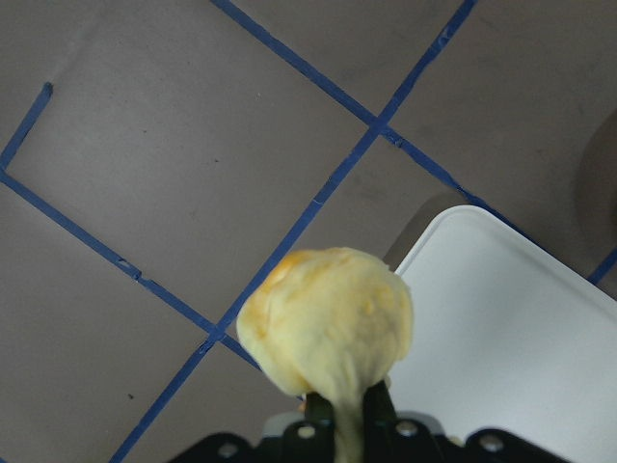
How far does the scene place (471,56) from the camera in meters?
0.38

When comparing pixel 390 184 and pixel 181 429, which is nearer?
pixel 390 184

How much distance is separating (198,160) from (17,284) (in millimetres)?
208

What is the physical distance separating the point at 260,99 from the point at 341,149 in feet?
0.27

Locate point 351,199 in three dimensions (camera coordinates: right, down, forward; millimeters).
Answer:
(36, -29, 396)

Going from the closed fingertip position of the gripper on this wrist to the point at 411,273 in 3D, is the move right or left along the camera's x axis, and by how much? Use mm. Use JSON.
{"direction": "right", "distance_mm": 78}

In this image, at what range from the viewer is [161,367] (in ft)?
1.39

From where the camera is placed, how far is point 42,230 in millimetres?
408

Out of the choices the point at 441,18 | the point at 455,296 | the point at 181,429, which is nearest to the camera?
the point at 441,18

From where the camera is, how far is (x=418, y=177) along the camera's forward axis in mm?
391

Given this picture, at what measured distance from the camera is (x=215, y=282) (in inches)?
16.17

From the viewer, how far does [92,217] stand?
1.329ft

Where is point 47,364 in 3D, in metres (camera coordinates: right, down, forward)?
(-0.251, 0.127, 0.427)

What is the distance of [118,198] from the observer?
402mm

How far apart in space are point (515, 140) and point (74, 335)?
43.7 cm

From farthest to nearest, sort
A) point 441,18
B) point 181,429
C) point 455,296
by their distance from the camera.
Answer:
point 181,429
point 455,296
point 441,18

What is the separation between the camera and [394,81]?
380mm

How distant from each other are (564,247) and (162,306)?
0.37 meters

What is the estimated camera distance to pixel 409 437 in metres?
0.11

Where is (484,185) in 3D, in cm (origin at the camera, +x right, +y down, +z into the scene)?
(15.1, -4.0, 39.1)

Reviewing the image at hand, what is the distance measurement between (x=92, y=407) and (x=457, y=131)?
1.397ft

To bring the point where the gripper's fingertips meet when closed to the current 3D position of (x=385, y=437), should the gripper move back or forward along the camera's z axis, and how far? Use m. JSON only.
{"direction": "back", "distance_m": 0.050}

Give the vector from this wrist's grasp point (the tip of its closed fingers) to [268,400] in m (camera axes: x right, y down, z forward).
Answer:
(-0.052, 0.103, 0.267)

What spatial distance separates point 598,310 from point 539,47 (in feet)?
0.77

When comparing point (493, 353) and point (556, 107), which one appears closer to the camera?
point (556, 107)

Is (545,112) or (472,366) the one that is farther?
(472,366)

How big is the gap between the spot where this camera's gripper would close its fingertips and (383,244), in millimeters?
251
